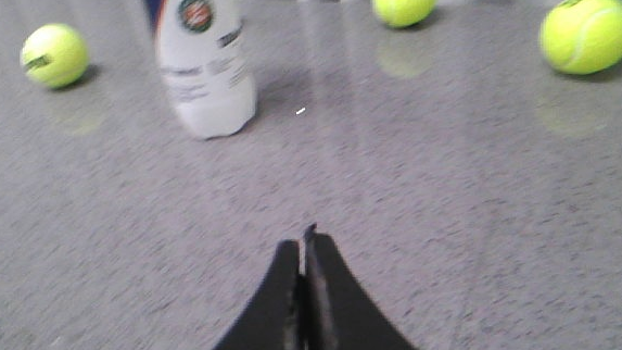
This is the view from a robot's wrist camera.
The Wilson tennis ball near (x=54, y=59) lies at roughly 57.5 centimetres from the camera.
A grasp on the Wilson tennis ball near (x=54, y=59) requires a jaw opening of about 7.2 centimetres.
